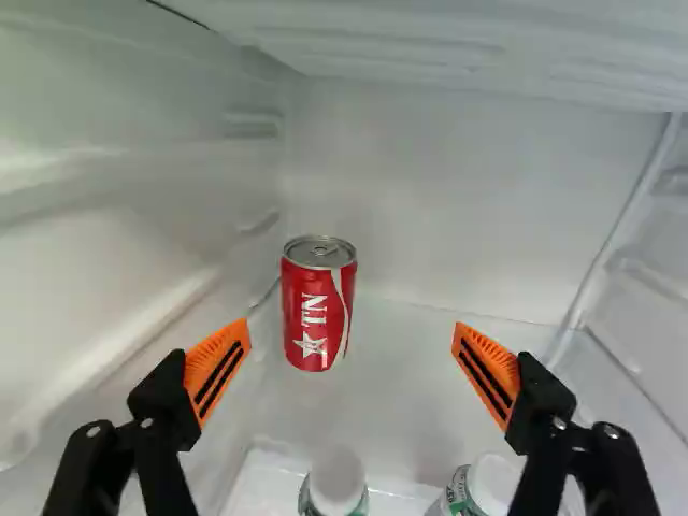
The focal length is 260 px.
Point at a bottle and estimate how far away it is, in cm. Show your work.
Position in the image: (333, 489)
Opposite edges: (304, 481), (364, 481)
Apparent span = 364 - 304 = 60 px
True span ≈ 4.3 cm
Distance = focal length · true span / apparent span = 260 · 4.3 / 60 = 18.6 cm
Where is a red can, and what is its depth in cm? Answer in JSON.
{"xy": [318, 263], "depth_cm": 17.5}
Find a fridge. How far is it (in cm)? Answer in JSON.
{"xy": [492, 145], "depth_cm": 25.3}
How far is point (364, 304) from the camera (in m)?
0.35
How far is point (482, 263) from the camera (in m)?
0.30
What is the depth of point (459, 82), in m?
0.20
